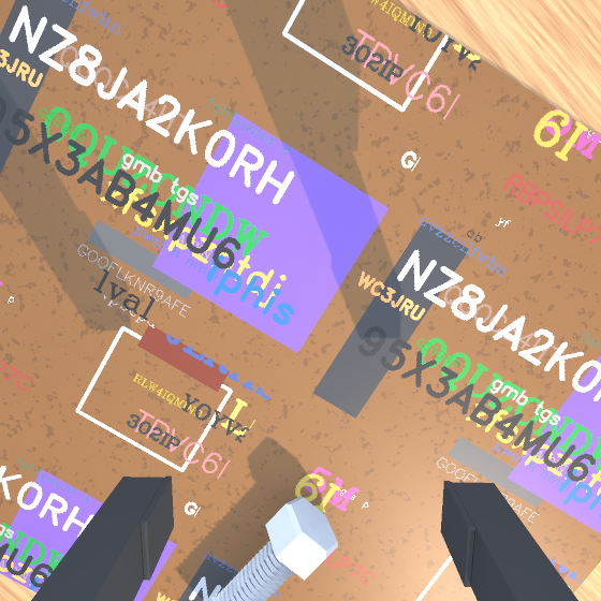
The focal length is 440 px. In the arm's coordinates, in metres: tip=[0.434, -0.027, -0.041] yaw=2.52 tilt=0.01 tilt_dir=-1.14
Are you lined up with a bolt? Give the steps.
Bolt: at (292, 550)
Spot straight below the gripper: (308, 438)
Error right in the image ≈ -0.006 m
Error up in the image ≈ -0.033 m
Image right, in the arm's axes = (cos(yaw), sin(yaw)) = (cos(2.52), sin(2.52)) = (-0.813, 0.582)
Image up, in the arm's axes = (-sin(yaw), cos(yaw)) = (-0.582, -0.813)
Move = error right * image right + error up * image up = -0.006 * (-0.813, 0.582) + (-0.033) * (-0.582, -0.813) = (0.024, 0.023) m
Goal = tip + move = (0.434, -0.027) + (0.024, 0.023) = (0.458, -0.004) m
Distance to move = sqrt(0.024^2 + 0.023^2) = 0.033 m
Lined up (within 0.02 m)? 0.033 >= 0.02, so no
